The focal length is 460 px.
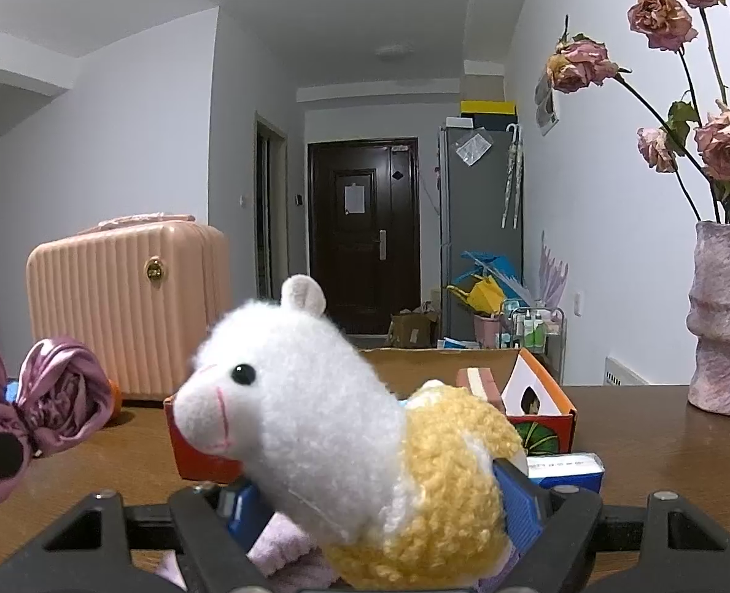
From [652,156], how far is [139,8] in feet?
10.641

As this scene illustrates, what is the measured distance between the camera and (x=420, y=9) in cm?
283.9

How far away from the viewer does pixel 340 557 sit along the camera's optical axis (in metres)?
0.103

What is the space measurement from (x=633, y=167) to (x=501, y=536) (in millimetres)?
1402

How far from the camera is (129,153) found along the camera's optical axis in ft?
9.090

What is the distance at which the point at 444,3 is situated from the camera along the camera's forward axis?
2.731 meters

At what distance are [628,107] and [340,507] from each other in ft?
4.871

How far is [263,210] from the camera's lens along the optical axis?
3.859 m

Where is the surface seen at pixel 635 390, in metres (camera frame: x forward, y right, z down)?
(0.551, 0.378, 0.122)

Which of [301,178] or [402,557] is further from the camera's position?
[301,178]

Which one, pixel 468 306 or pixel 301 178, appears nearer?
pixel 468 306

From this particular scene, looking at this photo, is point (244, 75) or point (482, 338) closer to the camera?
point (482, 338)

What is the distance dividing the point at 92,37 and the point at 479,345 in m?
3.631

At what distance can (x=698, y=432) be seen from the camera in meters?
0.392

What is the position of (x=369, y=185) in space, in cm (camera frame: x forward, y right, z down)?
(480.8, 3.9, -119.6)

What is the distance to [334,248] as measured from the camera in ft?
16.158

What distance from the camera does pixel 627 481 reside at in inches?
12.42

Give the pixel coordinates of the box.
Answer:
(544, 417)
